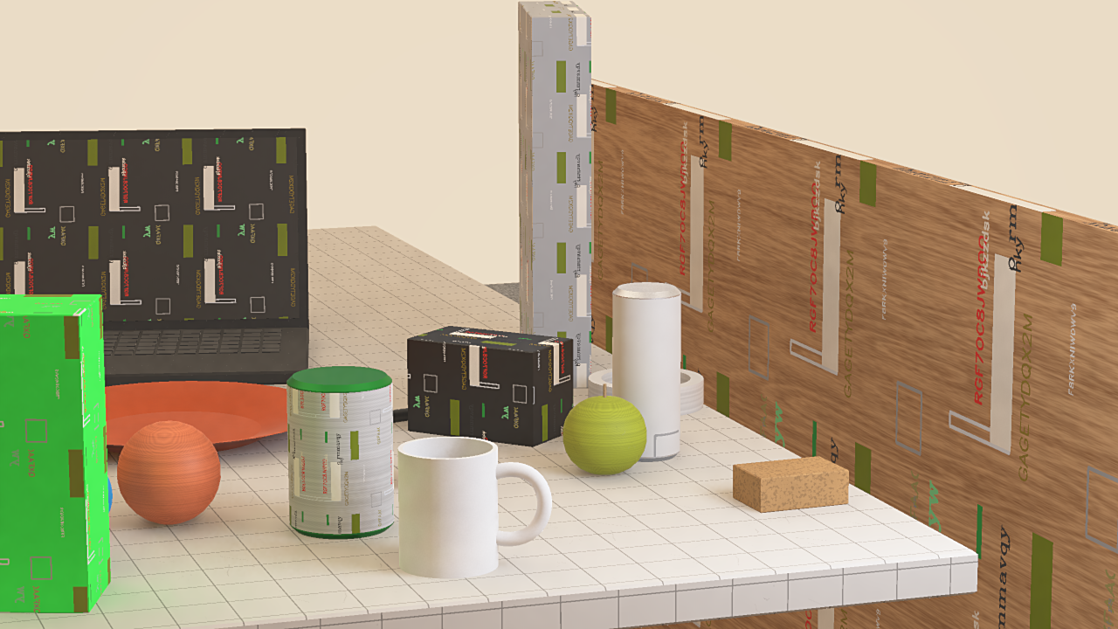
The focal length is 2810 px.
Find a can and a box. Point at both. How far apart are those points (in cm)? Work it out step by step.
Can: pixel (340, 452), depth ≈ 194.5 cm
Box: pixel (790, 484), depth ≈ 203.4 cm
Offset across the image ≈ 32.0 cm
Depth offset = 203.4 − 194.5 = 8.9 cm
Straight-line distance = √(offset across the image² + depth offset²) = √(32.0² + 8.9²) = 33.2 cm
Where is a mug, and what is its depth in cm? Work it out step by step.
Location: (458, 507)
Opposite edges: (398, 508), (551, 506)
Size in pixels = √((551 − 398)² + (508 − 506)²) = 153 px
Physical size ≈ 10.2 cm
Depth = focal length × physical size ÷ size in pixels = 2810 × 10.2 ÷ 153 = 187.3 cm
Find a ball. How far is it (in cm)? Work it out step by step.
Location: (169, 473)
Opposite edges: (169, 421), (169, 524)
Size in pixels = 524 − 421 = 103 px
Physical size ≈ 7.2 cm
Depth = focal length × physical size ÷ size in pixels = 2810 × 7.2 ÷ 103 = 196.4 cm
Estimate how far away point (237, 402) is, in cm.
235.8
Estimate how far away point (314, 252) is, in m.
3.197
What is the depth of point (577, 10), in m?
2.465
